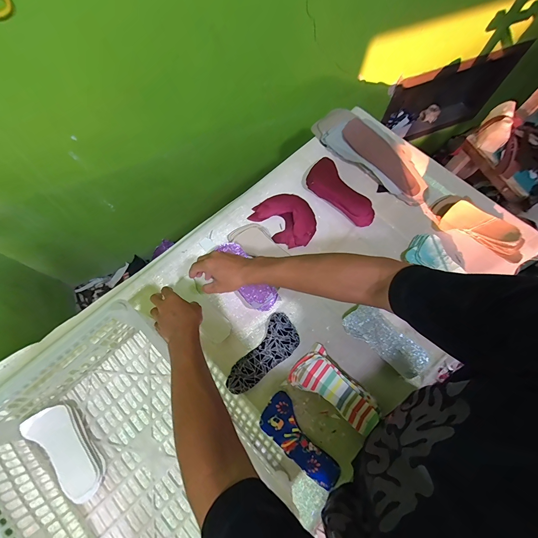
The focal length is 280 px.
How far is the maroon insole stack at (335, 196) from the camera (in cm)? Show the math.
Opposite edges: (312, 166), (370, 224)
Physical size ≈ 20.9 cm
Size in pixels = √((370 − 312)² + (224 − 166)²) = 82 px
Depth = focal length × physical size / size in pixels = 280 × 20.9 / 82 = 71.4 cm
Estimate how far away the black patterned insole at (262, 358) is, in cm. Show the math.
Opposite edges: (288, 318), (233, 394)
Physical size ≈ 19.8 cm
Size in pixels = √((288 − 233)² + (394 − 318)²) = 94 px
Depth = focal length × physical size / size in pixels = 280 × 19.8 / 94 = 59.0 cm
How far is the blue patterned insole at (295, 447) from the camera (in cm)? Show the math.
Opposite edges: (268, 403), (330, 490)
Physical size ≈ 20.6 cm
Size in pixels = √((330 − 268)² + (490 − 403)²) = 107 px
Depth = focal length × physical size / size in pixels = 280 × 20.6 / 107 = 53.9 cm
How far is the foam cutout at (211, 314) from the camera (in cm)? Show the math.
Opposite edges: (179, 279), (225, 339)
Physical size ≈ 16.7 cm
Size in pixels = √((225 − 179)² + (339 − 279)²) = 76 px
Depth = focal length × physical size / size in pixels = 280 × 16.7 / 76 = 61.5 cm
